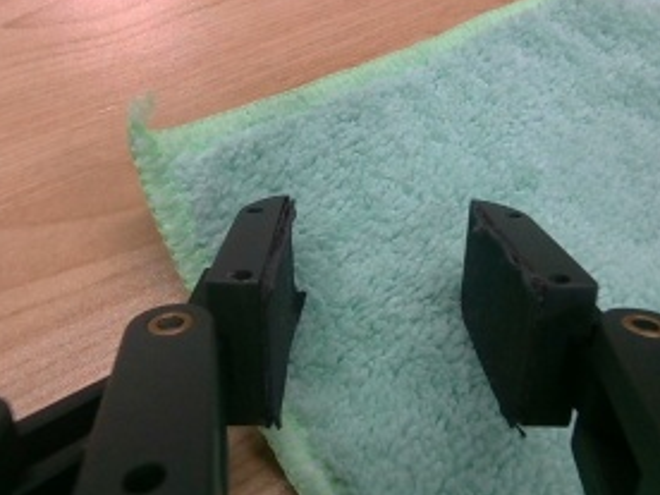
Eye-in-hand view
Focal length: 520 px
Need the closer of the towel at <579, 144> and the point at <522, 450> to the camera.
the point at <522, 450>
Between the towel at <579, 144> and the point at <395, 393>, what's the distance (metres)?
0.083 metres
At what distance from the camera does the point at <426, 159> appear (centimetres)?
12.0 centimetres
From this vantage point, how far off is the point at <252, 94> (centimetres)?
13.6 centimetres
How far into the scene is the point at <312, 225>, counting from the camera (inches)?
4.2 inches
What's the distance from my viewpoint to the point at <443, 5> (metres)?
0.161 metres
